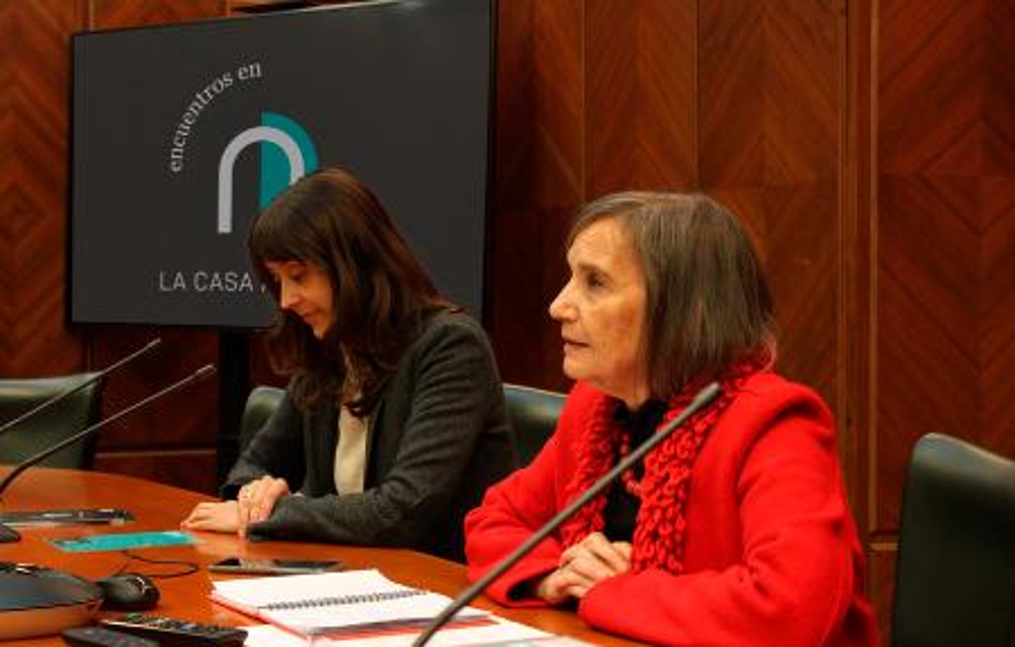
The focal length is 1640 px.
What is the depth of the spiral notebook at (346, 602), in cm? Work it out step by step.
Edge pixels: (225, 605), (447, 596)
Actual size ≈ 27.2 cm
Size in the image = √((447 − 225)² + (605 − 596)²) = 222 px
Depth = focal length × actual size ÷ size in the image = 1640 × 27.2 ÷ 222 = 200.9 cm
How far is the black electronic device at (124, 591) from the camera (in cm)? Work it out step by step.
Edge pixels: (99, 591), (160, 591)
Actual size ≈ 7.5 cm
Size in the image = 160 − 99 = 61 px
Depth = focal length × actual size ÷ size in the image = 1640 × 7.5 ÷ 61 = 201.6 cm
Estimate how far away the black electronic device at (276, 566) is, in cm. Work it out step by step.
Edge pixels: (209, 565), (343, 569)
Actual size ≈ 18.8 cm
Size in the image = √((343 − 209)² + (569 − 565)²) = 134 px
Depth = focal length × actual size ÷ size in the image = 1640 × 18.8 ÷ 134 = 230.1 cm
